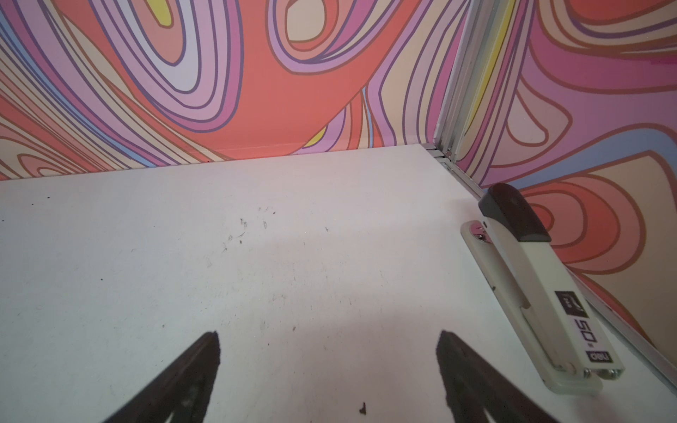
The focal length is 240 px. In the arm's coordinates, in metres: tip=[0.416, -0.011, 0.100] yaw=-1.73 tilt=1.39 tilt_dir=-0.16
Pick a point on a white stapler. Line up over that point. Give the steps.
White stapler: pixel (538, 289)
Where the gripper would land: (327, 420)
Error right in the image: about 0.151 m
Error up in the image: about 0.061 m
Image right, in the arm's axes = (cos(yaw), sin(yaw)) = (cos(-1.73), sin(-1.73)) = (-0.159, -0.987)
Image up, in the arm's axes = (-sin(yaw), cos(yaw)) = (0.987, -0.159)
Move = error right * image right + error up * image up = 0.151 * (-0.159, -0.987) + 0.061 * (0.987, -0.159) = (0.036, -0.159) m
Goal = tip + move = (0.416, -0.011) + (0.036, -0.159) = (0.452, -0.170) m
Length of the move = sqrt(0.036^2 + (-0.159)^2) = 0.163 m
Already lined up (within 0.02 m)? 0.163 >= 0.02, so no
